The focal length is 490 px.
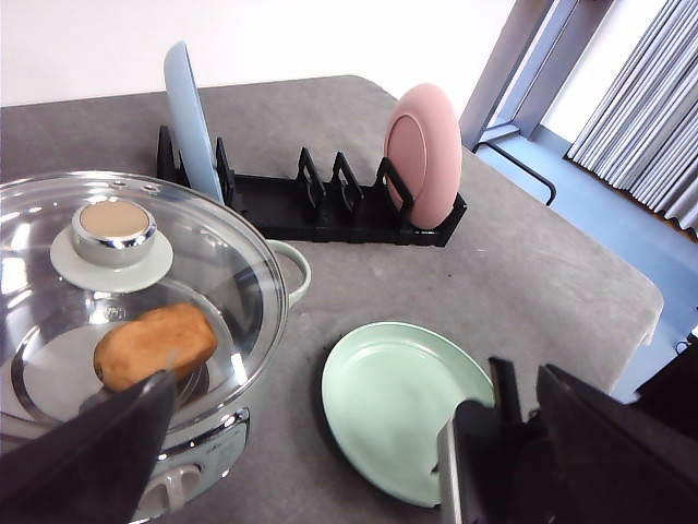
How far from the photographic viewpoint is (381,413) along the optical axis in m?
0.500

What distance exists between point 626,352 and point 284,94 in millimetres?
749

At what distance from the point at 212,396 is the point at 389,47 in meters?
1.104

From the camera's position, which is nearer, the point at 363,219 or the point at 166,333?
the point at 166,333

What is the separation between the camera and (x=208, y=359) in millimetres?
407

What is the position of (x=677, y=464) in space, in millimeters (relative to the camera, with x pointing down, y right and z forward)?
(30, 46, 72)

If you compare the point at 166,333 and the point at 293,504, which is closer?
the point at 166,333

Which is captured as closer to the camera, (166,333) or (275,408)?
(166,333)

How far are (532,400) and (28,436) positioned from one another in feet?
1.639

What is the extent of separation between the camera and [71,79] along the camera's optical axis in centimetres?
71.0

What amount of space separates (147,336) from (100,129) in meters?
0.461

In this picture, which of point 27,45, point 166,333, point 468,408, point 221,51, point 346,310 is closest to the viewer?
point 468,408

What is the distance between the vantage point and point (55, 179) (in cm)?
39.0

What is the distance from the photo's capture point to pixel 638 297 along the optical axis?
840mm

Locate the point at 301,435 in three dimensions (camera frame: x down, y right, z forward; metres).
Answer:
(0.160, -0.057, 0.458)

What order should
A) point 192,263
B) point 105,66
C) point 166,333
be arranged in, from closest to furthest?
1. point 166,333
2. point 192,263
3. point 105,66

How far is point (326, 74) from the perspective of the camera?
111.4 cm

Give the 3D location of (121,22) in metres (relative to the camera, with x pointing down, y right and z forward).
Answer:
(-0.340, -0.344, 0.708)

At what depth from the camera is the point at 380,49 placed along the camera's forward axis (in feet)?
3.940

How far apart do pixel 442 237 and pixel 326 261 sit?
19.7 centimetres

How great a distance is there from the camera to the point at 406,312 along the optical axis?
62.8 centimetres

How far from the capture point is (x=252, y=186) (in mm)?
708

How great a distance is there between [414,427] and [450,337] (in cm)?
15.0
